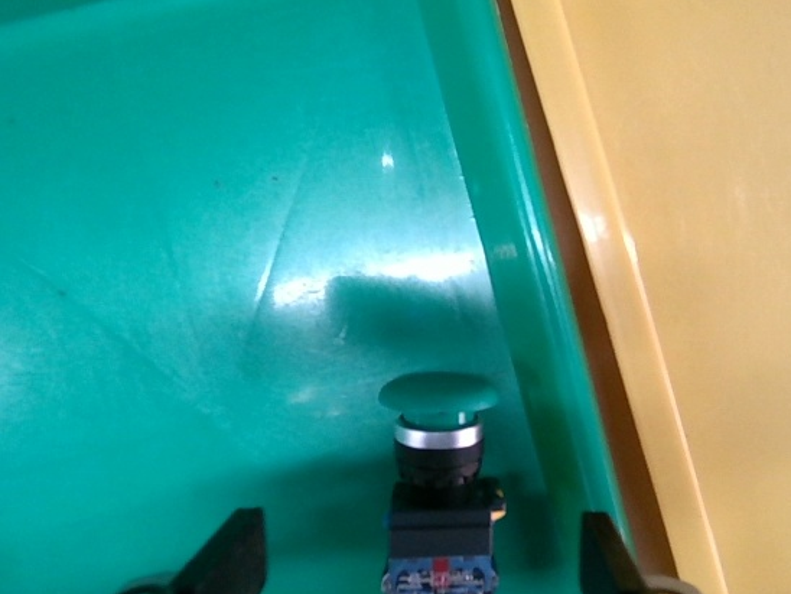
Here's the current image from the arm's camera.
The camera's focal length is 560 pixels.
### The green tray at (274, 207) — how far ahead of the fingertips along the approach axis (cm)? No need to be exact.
Approximately 4 centimetres.

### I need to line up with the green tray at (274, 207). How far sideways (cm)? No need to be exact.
6 centimetres to the left, approximately.

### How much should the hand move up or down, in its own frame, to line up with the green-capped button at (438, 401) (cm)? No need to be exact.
The gripper should go 3 centimetres up.

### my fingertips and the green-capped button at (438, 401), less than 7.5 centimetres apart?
yep

